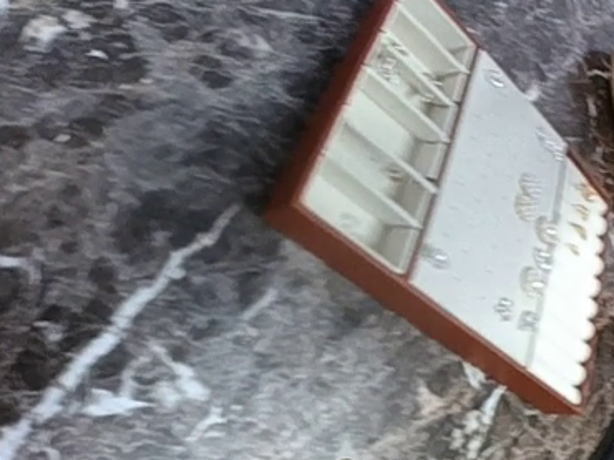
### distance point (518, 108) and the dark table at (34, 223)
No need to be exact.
254 mm

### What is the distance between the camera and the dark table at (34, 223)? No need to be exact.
171 mm

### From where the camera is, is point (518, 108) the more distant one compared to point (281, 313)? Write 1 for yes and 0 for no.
1

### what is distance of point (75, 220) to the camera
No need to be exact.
180 mm

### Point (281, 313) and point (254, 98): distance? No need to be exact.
87 mm

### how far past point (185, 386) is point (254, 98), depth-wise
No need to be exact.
40 mm

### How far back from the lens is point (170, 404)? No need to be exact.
186 mm

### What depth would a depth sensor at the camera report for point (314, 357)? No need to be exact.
223 mm

